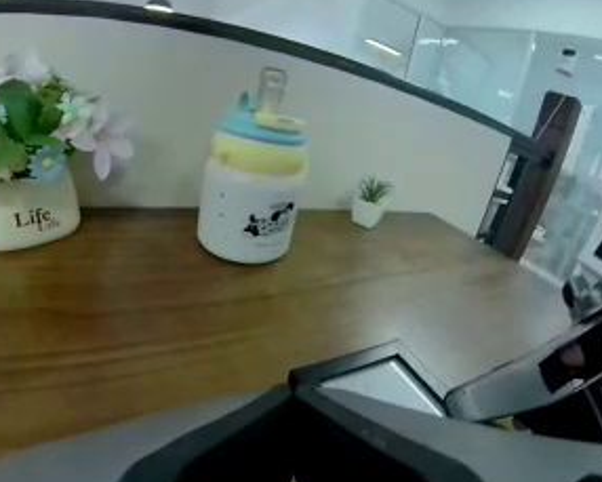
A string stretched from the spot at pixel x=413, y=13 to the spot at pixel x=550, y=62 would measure 161.6 cm.
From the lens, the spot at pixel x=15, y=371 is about 16.2 cm away.
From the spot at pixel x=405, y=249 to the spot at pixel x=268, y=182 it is 29.0 cm.
